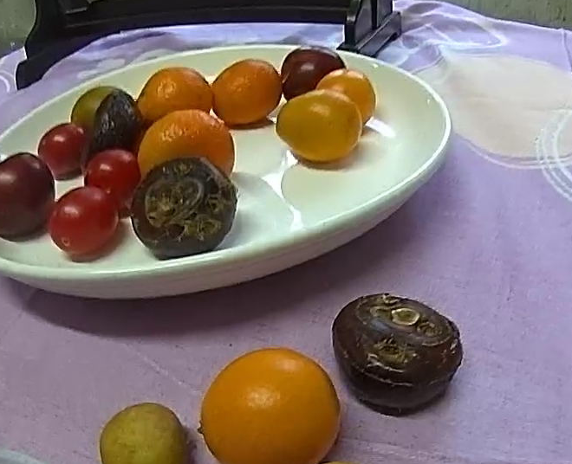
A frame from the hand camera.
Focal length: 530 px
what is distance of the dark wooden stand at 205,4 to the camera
0.476 m

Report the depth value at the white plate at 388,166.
0.260 m

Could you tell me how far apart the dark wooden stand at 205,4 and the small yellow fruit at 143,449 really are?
0.442 m

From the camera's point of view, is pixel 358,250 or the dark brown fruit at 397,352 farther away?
pixel 358,250

